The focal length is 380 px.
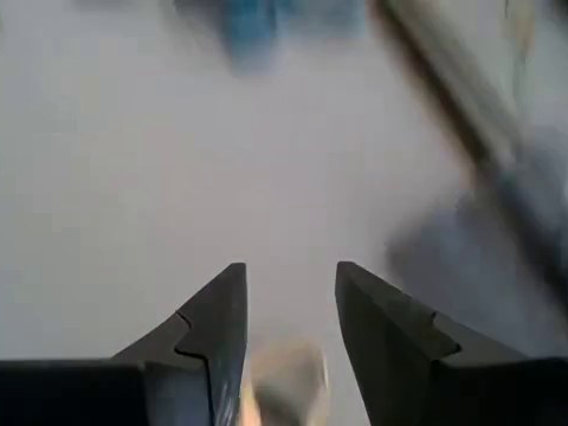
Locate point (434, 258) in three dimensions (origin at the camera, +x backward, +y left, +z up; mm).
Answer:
(-302, -114, -35)

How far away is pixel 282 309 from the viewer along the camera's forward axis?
25.1 centimetres

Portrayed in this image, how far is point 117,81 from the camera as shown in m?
0.262

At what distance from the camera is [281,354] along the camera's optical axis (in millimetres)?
242

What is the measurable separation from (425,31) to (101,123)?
30.3cm

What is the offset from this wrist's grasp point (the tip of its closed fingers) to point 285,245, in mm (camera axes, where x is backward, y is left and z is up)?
(-156, 2, -4)

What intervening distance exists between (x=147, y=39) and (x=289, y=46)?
11.3cm

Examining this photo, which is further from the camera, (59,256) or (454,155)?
(454,155)

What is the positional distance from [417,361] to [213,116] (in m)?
0.244

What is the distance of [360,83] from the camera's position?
1.084 feet

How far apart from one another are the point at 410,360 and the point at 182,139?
23.1 cm

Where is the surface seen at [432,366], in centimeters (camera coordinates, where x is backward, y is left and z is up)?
(-6.0, -2.2, -2.3)

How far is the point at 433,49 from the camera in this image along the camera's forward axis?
1.213 ft

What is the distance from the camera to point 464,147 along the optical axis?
1.136ft

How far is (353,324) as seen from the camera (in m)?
0.093

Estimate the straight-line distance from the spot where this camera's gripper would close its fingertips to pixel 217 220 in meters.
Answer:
0.154

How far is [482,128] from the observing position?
14.23 inches

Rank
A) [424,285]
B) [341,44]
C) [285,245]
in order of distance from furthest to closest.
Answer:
1. [341,44]
2. [424,285]
3. [285,245]

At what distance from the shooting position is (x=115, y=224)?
0.764 feet

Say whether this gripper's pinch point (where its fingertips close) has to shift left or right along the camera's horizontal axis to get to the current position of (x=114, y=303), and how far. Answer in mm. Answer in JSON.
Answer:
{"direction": "left", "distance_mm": 103}

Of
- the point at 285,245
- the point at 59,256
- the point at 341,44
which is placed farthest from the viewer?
the point at 341,44

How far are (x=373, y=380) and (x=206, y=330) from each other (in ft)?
0.128

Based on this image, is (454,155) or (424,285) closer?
(424,285)

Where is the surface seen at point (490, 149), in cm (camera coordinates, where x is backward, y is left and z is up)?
(-35.6, -18.4, 5.7)

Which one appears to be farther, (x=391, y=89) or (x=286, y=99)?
(x=391, y=89)

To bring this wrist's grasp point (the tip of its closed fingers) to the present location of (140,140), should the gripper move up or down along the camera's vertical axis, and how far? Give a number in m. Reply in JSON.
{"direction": "up", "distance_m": 0.068}

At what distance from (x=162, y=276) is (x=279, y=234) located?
83mm
